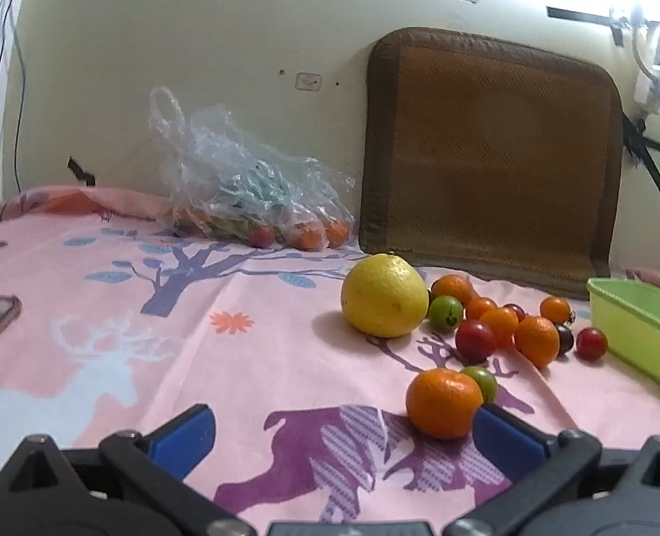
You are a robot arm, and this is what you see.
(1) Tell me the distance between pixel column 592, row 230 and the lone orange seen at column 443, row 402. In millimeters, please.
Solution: 489 mm.
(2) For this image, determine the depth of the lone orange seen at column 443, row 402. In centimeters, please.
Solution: 18.2 cm.
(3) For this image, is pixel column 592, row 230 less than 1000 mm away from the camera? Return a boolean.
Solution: True
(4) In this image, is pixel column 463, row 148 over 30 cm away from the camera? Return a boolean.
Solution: True
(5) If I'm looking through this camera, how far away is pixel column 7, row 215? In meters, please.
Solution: 0.479 m.
